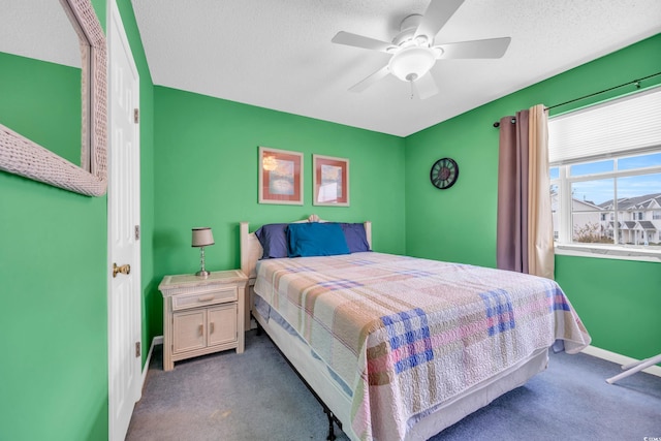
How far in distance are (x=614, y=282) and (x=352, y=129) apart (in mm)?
3264

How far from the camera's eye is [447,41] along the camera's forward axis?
2070mm

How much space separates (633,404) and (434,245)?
7.66ft

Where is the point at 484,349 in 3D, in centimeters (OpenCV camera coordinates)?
(83, 69, 137)

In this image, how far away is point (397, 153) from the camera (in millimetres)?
4258

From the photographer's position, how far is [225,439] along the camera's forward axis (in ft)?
4.66

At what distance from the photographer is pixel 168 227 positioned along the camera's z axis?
105 inches

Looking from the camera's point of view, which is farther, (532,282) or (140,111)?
(140,111)

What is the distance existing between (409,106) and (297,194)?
1.78m

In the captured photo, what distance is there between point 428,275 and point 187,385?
196cm

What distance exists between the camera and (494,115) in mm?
3027

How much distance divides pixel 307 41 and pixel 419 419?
255 centimetres

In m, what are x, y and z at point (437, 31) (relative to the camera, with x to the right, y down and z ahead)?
(0.66, -1.17, 1.59)

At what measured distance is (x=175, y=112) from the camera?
273 cm

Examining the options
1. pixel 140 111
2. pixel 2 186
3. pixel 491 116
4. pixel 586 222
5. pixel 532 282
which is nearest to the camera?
pixel 2 186

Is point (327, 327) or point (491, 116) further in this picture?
point (491, 116)

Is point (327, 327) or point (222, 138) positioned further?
point (222, 138)

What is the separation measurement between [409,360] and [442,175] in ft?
10.1

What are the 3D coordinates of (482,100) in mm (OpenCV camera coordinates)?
(1809, -1423, 3047)

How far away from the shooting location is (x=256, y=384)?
1.91 metres

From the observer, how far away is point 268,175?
317 centimetres

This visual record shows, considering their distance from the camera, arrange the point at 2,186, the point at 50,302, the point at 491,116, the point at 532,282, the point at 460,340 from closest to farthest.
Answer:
the point at 2,186 < the point at 50,302 < the point at 460,340 < the point at 532,282 < the point at 491,116

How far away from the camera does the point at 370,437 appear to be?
975mm
